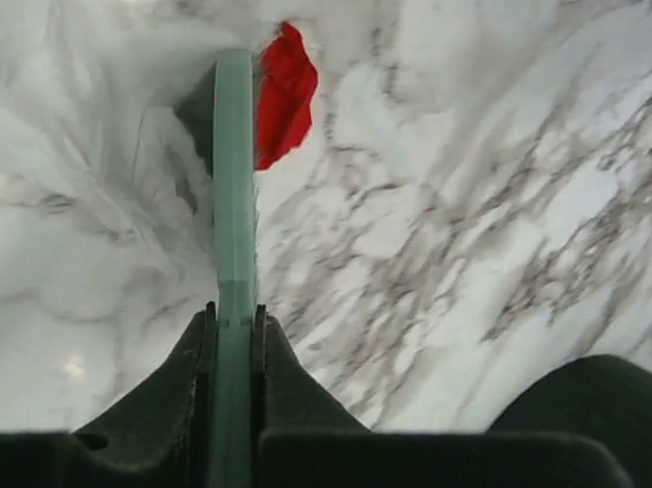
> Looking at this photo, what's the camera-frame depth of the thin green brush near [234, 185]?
5.9 inches
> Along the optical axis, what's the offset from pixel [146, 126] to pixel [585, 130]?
4.7 inches
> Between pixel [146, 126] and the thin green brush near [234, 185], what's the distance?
3.8 inches
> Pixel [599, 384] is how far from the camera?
16.0 inches
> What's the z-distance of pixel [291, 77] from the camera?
9.6 inches
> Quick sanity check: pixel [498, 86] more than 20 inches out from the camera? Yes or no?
No
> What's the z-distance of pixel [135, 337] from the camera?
10.3 inches
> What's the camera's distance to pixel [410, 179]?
11.9 inches
